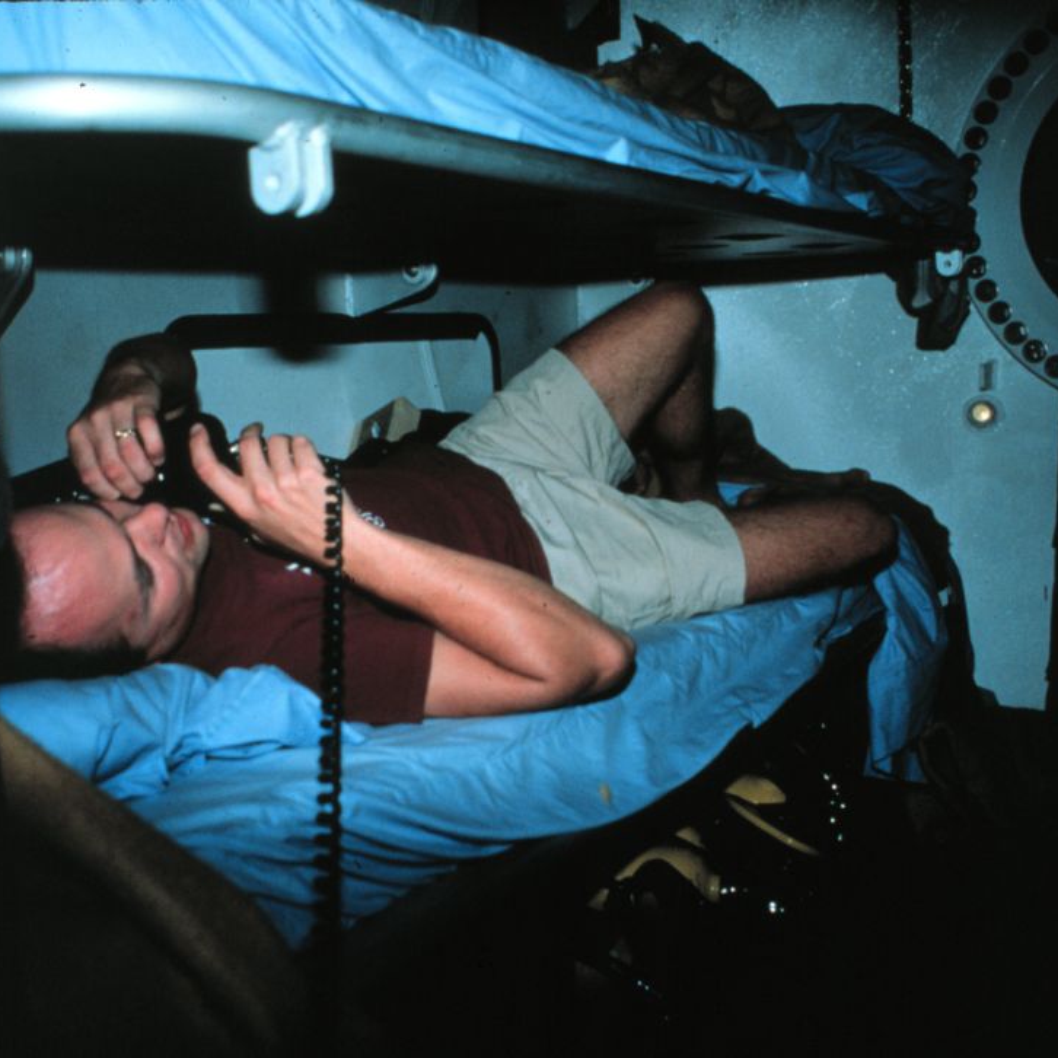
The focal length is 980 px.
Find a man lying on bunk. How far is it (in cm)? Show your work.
Position in the image: (433, 529)
Edge pixels: (25, 561), (886, 516)
Span in the image = sqrt((886 - 25)^2 + (561 - 516)^2) = 862 px
Physical span: about 98.4 cm
Depth = focal length * physical span / span in the image = 980 * 98.4 / 862 = 111.9 cm
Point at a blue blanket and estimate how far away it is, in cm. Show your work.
Position in the image: (461, 768)
Edge pixels: (47, 749), (933, 672)
Span in the image = sqrt((933 - 47)^2 + (749 - 672)^2) = 889 px
Physical span: about 84.4 cm
Depth = focal length * physical span / span in the image = 980 * 84.4 / 889 = 93.0 cm
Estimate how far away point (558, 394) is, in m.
1.372
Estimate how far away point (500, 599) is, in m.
0.985
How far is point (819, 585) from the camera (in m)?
1.326
